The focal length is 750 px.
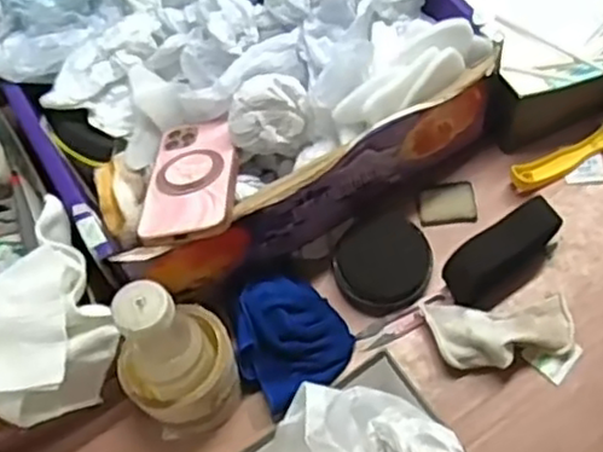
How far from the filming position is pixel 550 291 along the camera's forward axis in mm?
702

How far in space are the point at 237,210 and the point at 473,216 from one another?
26.3 cm

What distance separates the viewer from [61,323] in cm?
59.8

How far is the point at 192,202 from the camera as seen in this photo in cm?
62.3

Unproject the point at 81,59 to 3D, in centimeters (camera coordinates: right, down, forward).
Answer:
(-18.8, -14.6, 68.4)

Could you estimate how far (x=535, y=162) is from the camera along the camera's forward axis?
29.95 inches

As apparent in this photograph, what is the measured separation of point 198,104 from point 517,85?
13.96 inches

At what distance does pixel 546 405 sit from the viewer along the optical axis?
66.0 cm

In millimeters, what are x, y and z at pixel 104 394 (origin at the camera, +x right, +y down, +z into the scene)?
(-160, 140, 664)

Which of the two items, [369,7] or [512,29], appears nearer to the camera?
[369,7]

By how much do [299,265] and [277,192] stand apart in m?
0.158

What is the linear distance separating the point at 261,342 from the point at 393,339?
12.3 cm

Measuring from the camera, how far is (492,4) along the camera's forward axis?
2.842 ft

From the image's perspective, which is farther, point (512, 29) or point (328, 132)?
point (512, 29)

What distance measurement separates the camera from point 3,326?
592 millimetres

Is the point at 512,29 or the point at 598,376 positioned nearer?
the point at 598,376

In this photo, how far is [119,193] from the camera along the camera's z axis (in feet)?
2.201

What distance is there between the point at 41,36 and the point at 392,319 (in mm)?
407

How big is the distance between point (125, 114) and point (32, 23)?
4.85 inches

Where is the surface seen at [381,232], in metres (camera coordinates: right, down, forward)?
(0.078, 0.006, 0.717)

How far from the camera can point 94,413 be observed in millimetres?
670
